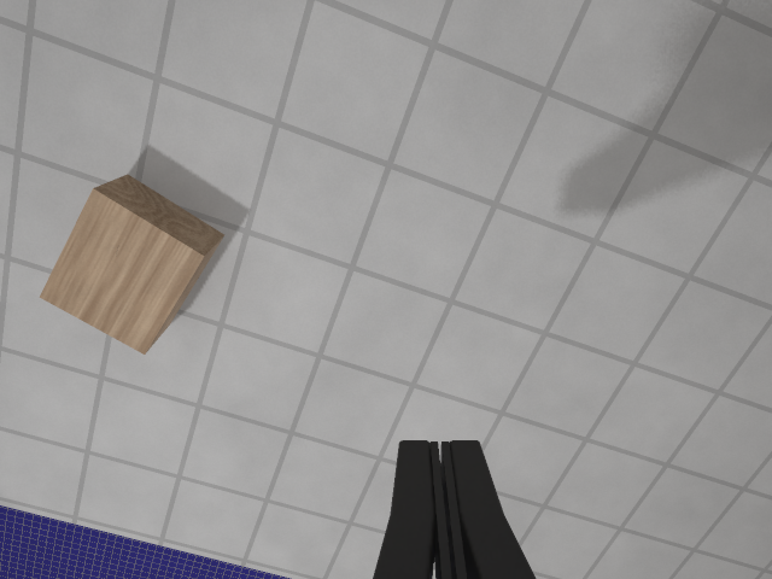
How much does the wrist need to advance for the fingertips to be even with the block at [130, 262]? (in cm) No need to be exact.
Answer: 8
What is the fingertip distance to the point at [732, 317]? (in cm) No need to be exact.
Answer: 19
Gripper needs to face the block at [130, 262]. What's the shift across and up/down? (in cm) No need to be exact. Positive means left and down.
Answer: 11, -2
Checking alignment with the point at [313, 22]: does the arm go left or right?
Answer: left
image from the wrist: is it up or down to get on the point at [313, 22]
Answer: up
